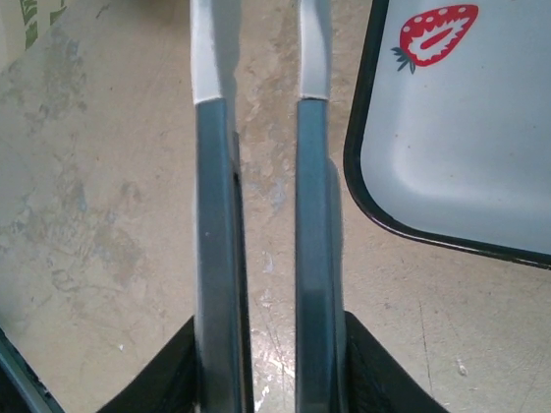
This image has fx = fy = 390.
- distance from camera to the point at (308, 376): 7.8 centimeters.
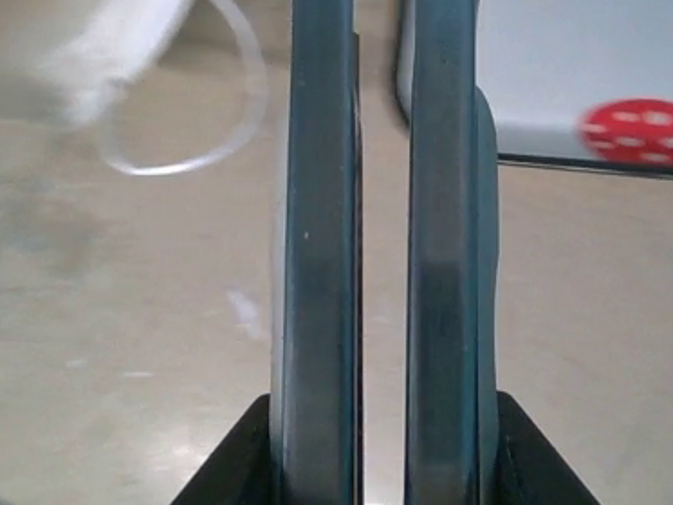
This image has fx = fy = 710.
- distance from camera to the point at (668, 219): 33.4 centimeters.
